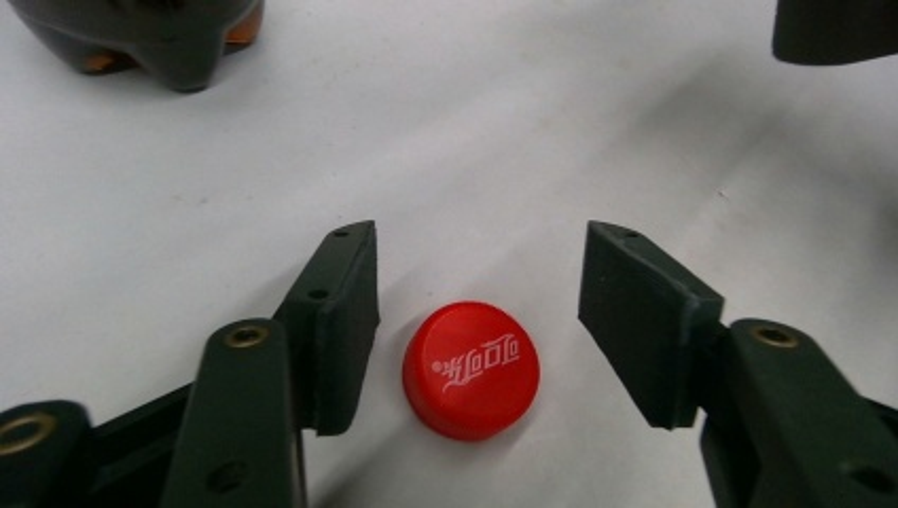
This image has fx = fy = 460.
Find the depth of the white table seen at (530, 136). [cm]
It's roughly 16.0 cm from the lens.

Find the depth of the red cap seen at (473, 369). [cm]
It's roughly 10.5 cm from the lens.

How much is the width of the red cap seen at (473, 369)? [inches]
Around 1.3 in across.

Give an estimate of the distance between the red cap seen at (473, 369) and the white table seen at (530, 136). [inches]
Looks like 3.5 in.

